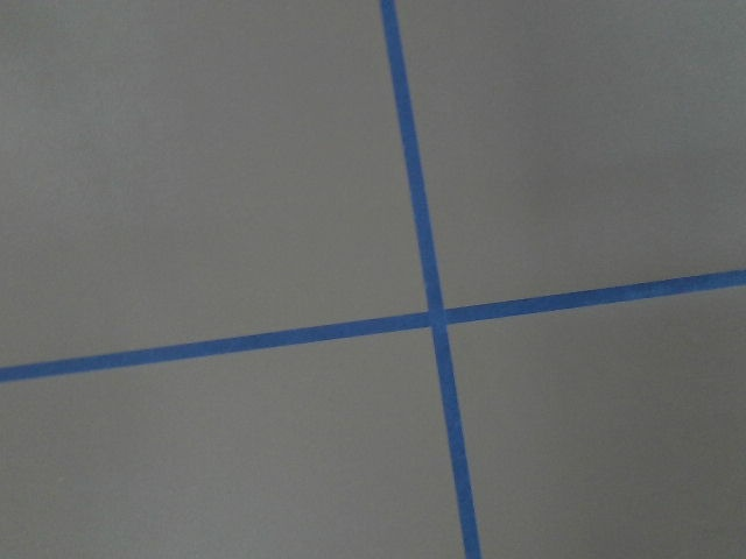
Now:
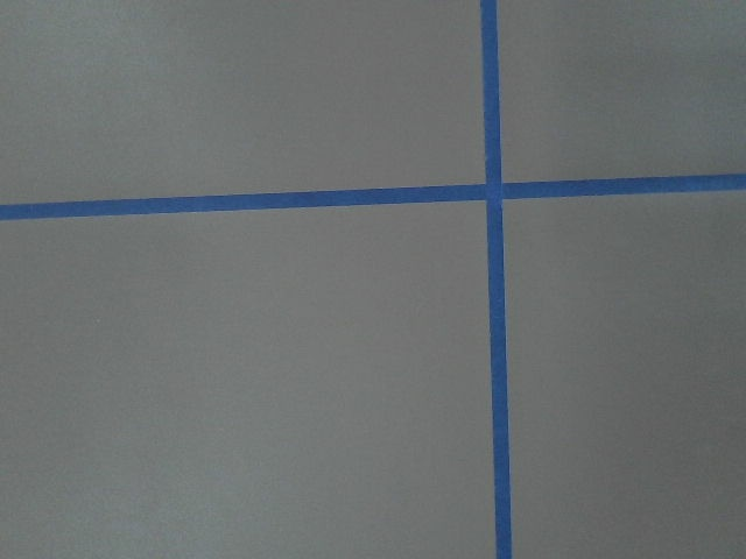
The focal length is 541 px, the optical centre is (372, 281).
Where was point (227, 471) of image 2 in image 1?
out of view
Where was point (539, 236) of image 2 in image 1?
[487, 358]
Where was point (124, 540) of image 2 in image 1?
out of view
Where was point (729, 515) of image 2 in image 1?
out of view
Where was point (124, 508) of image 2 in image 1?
out of view
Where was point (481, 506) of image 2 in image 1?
out of view
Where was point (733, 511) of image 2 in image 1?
out of view
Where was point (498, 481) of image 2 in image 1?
out of view
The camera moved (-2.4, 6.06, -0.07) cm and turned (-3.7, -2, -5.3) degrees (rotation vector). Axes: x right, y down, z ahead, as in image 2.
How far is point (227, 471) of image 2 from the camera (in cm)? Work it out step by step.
Match in image 1: out of view, so can't triangulate
Depth by eye ~ 35.2 cm
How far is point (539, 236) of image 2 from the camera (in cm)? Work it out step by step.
Match in image 1: (487, 358)
Lens distortion: small
Corrected for the turn = (487, 358) rotated by (3.7, 2, 5.3) degrees = (500, 334)
Disparity in y = 334 - 236 = 98 px
Pixels from centre = 334 - 281 = 53 px
Depth = (focal length * move down - pixels from centre * move ahead) / disparity = (541 * 6.06 - 53 * (-0.07)) / 98 = (3278.46 - (-3.71)) / 98 = 3282.17 / 98 = 33.5 cm
